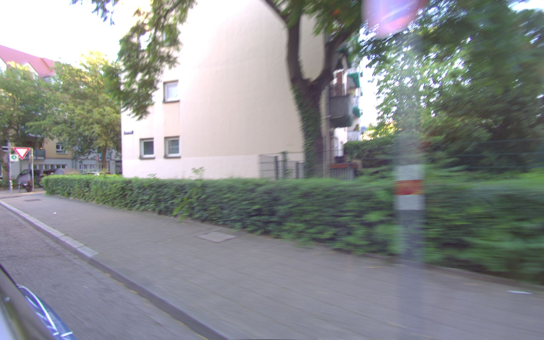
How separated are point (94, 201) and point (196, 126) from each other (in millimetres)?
5697

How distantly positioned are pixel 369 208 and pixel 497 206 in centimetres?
151

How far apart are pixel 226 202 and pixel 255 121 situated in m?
7.12

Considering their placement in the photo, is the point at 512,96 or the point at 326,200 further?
the point at 512,96

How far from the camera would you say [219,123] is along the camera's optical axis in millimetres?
13415

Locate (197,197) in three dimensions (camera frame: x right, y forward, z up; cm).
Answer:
(-175, 706, -68)

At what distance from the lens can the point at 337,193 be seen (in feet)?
15.3

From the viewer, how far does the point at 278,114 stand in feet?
40.8

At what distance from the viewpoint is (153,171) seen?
1470 cm

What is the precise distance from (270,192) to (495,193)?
345 cm

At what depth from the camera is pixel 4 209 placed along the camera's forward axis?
13007 mm

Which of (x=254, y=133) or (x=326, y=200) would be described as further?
(x=254, y=133)

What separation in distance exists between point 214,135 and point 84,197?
7013mm

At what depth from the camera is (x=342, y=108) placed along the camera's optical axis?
38.9 ft

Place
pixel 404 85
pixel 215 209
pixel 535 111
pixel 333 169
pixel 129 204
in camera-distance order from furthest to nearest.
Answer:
pixel 535 111 > pixel 129 204 > pixel 215 209 > pixel 333 169 > pixel 404 85

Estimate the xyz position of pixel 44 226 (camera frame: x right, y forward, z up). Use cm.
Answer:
(-637, 808, -159)

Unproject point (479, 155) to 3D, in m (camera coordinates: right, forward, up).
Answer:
(9.94, 13.24, 0.64)

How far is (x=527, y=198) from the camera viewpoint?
3.27 metres

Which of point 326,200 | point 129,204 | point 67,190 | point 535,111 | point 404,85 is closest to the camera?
point 404,85

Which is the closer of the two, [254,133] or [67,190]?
[254,133]

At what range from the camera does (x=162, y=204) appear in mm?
8559

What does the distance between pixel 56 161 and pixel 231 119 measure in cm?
3824

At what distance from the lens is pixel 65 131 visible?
983 inches
